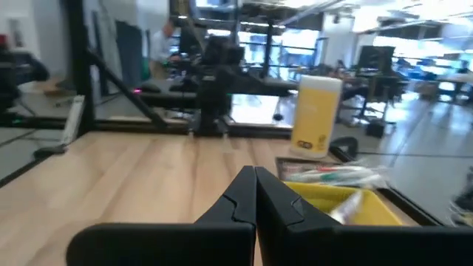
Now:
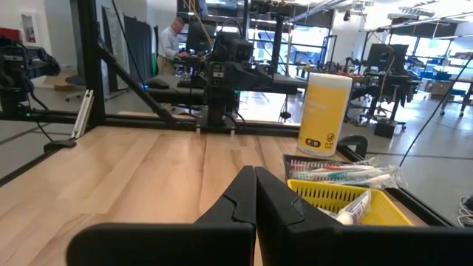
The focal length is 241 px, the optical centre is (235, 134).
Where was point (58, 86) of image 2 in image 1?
[48, 91]
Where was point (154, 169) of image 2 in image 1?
[146, 174]
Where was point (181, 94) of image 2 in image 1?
[173, 98]
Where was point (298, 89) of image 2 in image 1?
[291, 91]
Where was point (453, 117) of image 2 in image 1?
[442, 116]
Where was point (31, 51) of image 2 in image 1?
[19, 56]
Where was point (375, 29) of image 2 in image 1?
[365, 31]
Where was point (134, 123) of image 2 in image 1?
[126, 127]
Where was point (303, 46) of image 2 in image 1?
[294, 48]
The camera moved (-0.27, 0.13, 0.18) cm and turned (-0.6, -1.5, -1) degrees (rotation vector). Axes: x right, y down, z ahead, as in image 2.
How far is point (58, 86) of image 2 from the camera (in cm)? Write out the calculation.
In image 1: (48, 91)
Lens distortion: small
Without the rotation = (48, 91) rotated by (0.6, 1.5, 1) degrees = (58, 86)
Parallax in x = 58 - 58 = 0 px, too small to triangulate
Estimated depth: about 409.6 cm
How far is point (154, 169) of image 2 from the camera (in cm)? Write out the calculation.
In image 1: (146, 174)
Lens distortion: small
Without the rotation = (146, 174) rotated by (0.6, 1.5, 1) degrees = (153, 170)
Parallax in x = 153 - 154 = -1 px, too small to triangulate
Estimated depth: about 49.4 cm
